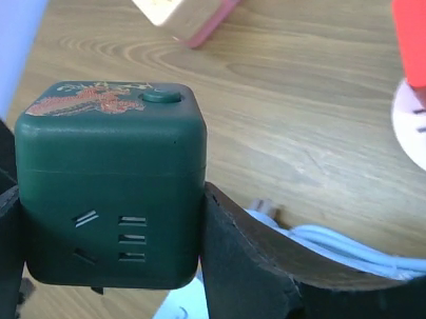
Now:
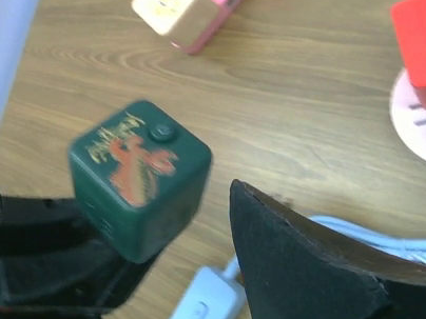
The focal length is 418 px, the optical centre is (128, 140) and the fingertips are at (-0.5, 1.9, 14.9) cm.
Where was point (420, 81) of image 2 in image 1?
[418, 82]
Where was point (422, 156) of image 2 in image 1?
[422, 166]
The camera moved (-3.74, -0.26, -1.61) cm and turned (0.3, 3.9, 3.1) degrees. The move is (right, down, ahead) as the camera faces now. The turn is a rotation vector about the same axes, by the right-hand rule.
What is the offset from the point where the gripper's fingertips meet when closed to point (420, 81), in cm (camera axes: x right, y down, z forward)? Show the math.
Match in image 1: (418, 82)
Lens distortion: small
Corrected for the turn = (418, 82) rotated by (-0.3, -3.9, -3.1) degrees = (374, 72)
Parallax in x = 374 - 420 = -46 px
Pixels from centre = 374 - 128 = 246 px
Depth = (focal length * move right - pixels from centre * move ahead) / parallax = (418 * (-3.74) - 246 * (-1.61)) / (-46) = (-1563.32 - (-396.06)) / (-46) = -1167.26 / (-46) = 25.4 cm
Right of the camera ~ 17.9 cm
Down from the camera ~ -3.6 cm
From the fingertips = (right, down, depth) - fingertips = (17.9, -3.6, 25.4) - (-0.5, 1.9, 14.9) = (18.4, -5.5, 10.5) cm
Between the fingers? no
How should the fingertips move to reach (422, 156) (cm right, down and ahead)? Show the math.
Match in image 1: (422, 166)
Lens distortion: small
Corrected for the turn = (422, 166) rotated by (-0.3, -3.9, -3.1) degrees = (382, 153)
Parallax in x = 382 - 422 = -40 px
Pixels from centre = 382 - 128 = 254 px
Depth = (focal length * move right - pixels from centre * move ahead) / parallax = (418 * (-3.74) - 254 * (-1.61)) / (-40) = (-1563.32 - (-408.94)) / (-40) = -1154.38 / (-40) = 28.9 cm
Right of the camera ~ 20.6 cm
Down from the camera ~ 1.1 cm
From the fingertips = (right, down, depth) - fingertips = (20.6, 1.1, 28.9) - (-0.5, 1.9, 14.9) = (21.1, -0.8, 14.0) cm
Between the fingers? no
